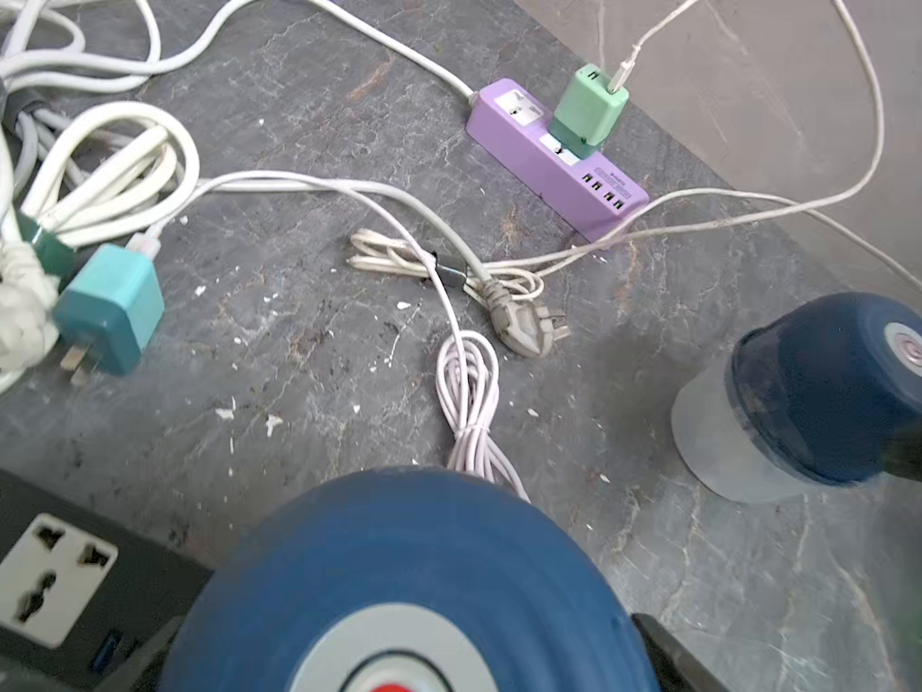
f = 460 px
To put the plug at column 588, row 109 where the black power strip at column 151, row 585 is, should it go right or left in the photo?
Left.
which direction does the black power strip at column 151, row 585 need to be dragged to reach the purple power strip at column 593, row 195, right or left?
Right.
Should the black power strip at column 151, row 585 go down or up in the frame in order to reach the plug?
Up.
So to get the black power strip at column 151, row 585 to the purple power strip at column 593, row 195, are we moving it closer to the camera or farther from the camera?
Farther.
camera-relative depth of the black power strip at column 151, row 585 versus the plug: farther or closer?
Closer.
